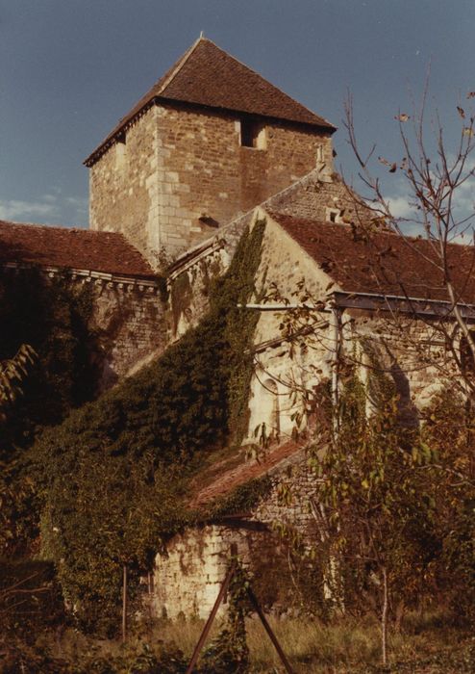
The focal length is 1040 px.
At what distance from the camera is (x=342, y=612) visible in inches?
650

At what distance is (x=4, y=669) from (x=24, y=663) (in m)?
0.30

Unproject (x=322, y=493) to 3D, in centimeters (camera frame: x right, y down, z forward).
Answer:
(103, 189, 1252)

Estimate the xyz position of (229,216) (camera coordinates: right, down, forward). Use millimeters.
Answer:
(-227, -3356, 28797)

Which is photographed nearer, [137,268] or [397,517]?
[397,517]

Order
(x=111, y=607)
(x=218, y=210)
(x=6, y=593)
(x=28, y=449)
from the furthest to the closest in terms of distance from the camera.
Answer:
1. (x=218, y=210)
2. (x=28, y=449)
3. (x=111, y=607)
4. (x=6, y=593)

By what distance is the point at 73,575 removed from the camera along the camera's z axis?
66.4 feet

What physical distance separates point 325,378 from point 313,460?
7.24 m

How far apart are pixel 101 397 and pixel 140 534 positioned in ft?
16.2

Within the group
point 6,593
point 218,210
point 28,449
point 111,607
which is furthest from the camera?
point 218,210

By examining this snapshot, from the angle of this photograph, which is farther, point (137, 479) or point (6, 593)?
point (137, 479)

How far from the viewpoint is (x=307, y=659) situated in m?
13.4

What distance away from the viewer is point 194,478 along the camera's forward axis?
21375 millimetres

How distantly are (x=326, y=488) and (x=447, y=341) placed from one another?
2.36m

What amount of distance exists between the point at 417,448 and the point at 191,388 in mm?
11255

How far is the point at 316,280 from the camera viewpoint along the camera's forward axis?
21062 millimetres

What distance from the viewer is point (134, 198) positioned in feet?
97.7

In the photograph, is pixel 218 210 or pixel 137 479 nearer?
pixel 137 479

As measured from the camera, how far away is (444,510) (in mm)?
14578

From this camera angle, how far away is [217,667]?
12.7 metres

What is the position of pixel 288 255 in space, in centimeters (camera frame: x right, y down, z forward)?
(110, -174, 2216)

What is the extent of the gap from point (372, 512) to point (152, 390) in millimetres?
9678

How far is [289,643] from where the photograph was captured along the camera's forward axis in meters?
14.5
